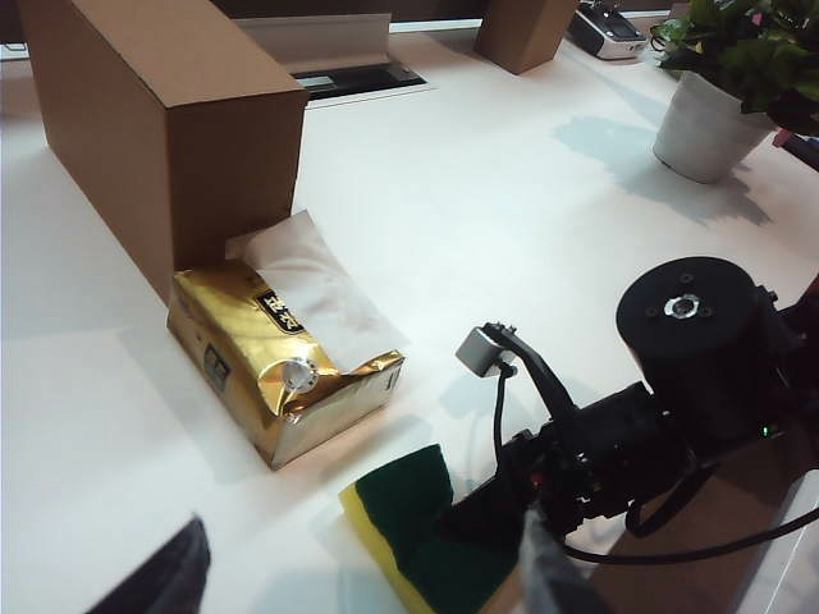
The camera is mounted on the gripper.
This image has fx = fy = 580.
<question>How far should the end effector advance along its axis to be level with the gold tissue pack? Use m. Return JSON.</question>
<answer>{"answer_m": 0.227}</answer>
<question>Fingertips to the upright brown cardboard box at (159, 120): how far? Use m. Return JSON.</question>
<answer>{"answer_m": 0.296}</answer>
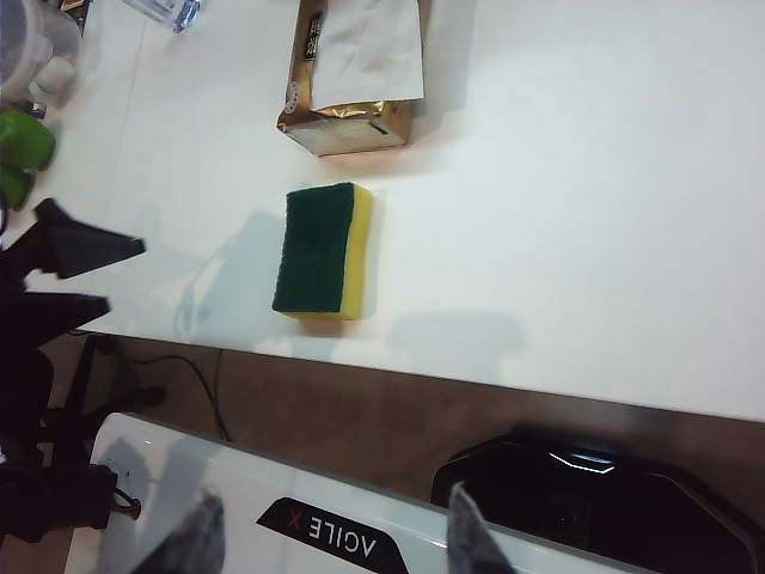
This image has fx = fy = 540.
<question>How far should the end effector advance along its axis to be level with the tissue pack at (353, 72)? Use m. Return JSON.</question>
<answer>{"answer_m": 0.360}</answer>
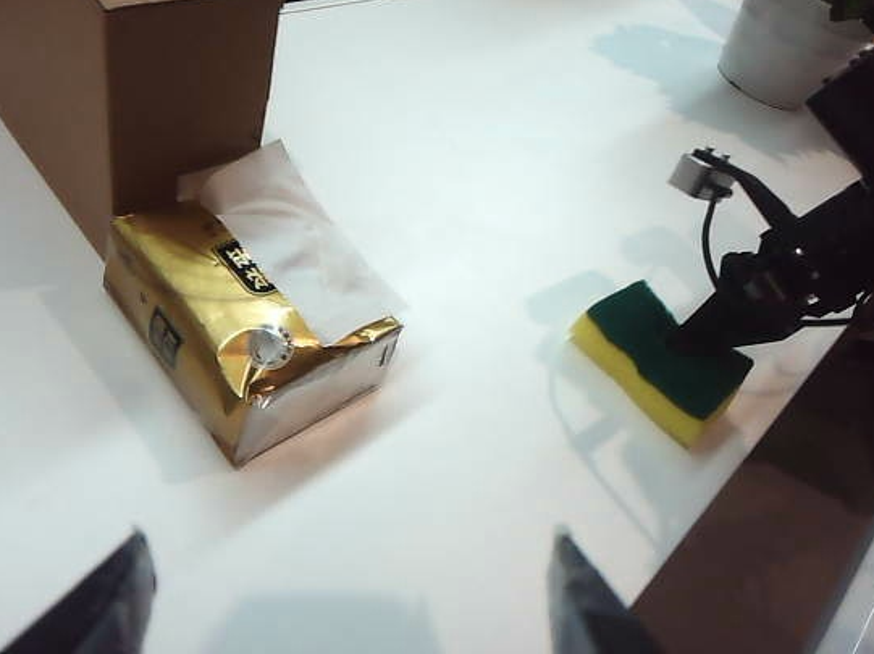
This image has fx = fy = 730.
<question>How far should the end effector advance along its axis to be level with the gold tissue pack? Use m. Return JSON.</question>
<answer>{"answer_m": 0.224}</answer>
